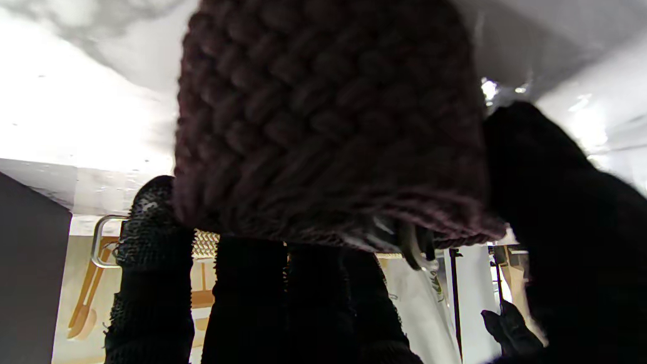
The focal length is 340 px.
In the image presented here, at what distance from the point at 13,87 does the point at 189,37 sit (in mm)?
52

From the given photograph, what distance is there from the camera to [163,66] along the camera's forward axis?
0.231 ft

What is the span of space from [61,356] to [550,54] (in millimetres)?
656

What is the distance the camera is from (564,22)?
62mm

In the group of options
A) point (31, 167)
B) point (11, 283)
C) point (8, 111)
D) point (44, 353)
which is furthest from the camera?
point (44, 353)

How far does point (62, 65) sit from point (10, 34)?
11mm

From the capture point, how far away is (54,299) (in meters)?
0.219

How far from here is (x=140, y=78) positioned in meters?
0.075

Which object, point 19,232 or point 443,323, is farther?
point 443,323

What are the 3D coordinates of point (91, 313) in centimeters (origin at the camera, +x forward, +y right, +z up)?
(52.0, -36.2, -20.5)

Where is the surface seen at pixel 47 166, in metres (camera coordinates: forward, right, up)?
(0.135, -0.114, 0.007)

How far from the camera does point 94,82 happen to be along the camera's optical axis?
7.5 cm

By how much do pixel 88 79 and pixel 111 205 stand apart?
17.8 cm

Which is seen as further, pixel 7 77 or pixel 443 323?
pixel 443 323

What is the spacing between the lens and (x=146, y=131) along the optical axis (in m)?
0.104

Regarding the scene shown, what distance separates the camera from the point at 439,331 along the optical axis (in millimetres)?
1305

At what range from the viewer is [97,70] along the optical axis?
7.1 centimetres
